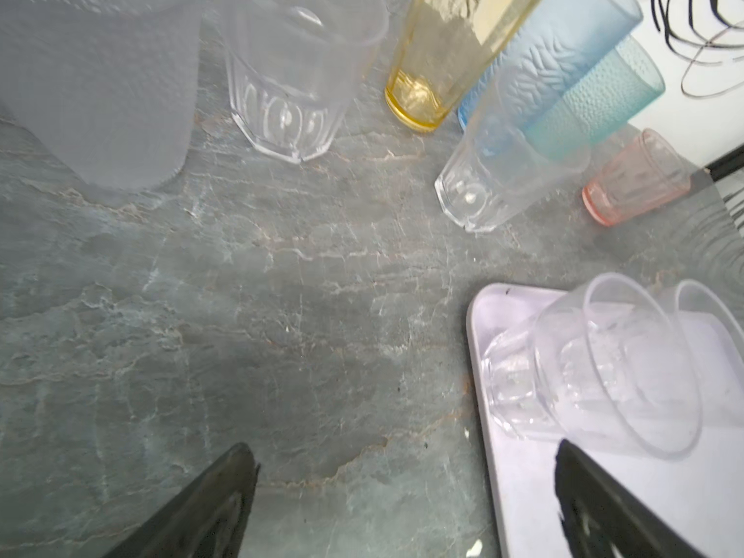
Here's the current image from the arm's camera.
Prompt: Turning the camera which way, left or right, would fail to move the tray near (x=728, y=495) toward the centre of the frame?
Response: Left.

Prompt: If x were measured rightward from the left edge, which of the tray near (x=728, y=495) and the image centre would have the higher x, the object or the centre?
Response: The object.

